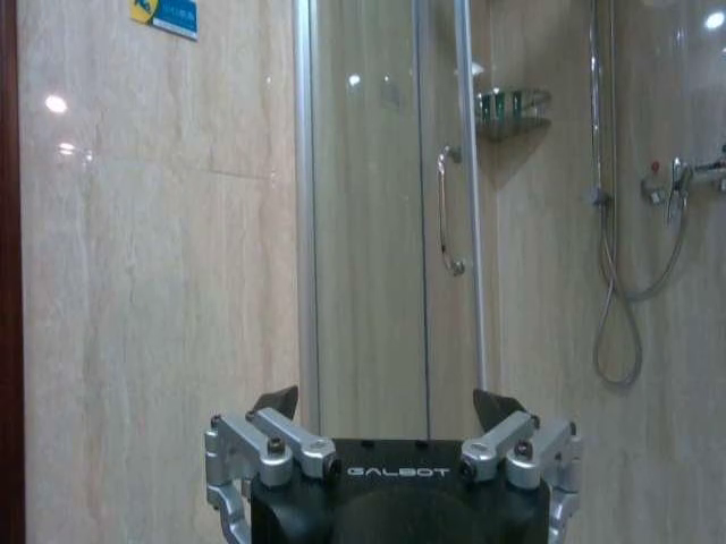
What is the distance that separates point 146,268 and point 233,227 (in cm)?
18.2

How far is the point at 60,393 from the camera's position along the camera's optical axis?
0.633 metres

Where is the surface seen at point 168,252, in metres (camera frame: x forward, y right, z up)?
(0.742, -0.406, 0.037)

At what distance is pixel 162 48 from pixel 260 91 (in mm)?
207

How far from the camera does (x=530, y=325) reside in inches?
52.16

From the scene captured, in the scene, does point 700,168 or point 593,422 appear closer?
point 700,168

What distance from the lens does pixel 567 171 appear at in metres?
1.244

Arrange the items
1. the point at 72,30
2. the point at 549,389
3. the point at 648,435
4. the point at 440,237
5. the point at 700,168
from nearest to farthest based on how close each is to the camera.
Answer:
the point at 440,237
the point at 72,30
the point at 700,168
the point at 648,435
the point at 549,389

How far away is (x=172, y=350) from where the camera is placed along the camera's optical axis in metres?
0.741

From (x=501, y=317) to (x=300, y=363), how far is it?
849 millimetres

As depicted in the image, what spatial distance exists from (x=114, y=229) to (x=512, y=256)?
123.6 centimetres

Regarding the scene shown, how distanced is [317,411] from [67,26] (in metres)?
0.748

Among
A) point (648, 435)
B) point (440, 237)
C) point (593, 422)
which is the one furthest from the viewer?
point (593, 422)

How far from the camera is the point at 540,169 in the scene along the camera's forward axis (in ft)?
4.322

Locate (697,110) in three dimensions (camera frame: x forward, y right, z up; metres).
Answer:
(0.996, 0.885, 0.336)

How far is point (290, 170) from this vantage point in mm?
915

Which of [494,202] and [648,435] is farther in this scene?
[494,202]

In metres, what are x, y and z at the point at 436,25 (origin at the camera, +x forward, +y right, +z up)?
(0.635, 0.115, 0.325)

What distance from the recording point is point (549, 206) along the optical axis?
1289 mm

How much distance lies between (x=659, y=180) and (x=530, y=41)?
586 mm

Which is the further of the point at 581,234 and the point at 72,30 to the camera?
the point at 581,234

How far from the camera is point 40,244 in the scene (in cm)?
62.3

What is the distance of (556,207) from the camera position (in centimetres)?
127.2
